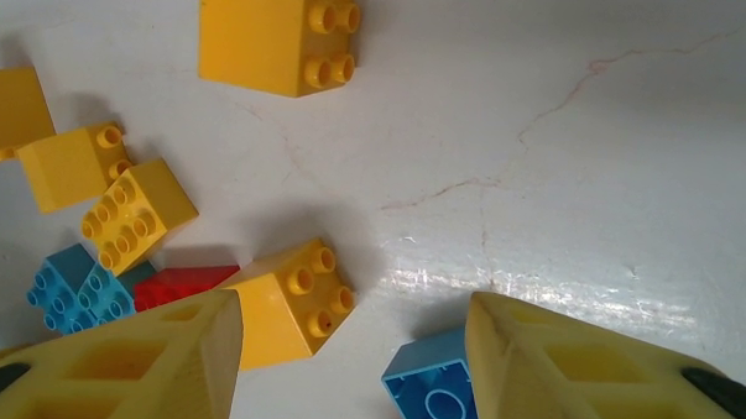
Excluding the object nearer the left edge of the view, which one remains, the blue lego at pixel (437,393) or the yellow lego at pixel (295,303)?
the blue lego
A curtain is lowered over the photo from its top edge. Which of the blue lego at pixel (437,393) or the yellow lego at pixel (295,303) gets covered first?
the yellow lego
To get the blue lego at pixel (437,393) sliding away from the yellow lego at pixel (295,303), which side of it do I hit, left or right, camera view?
left
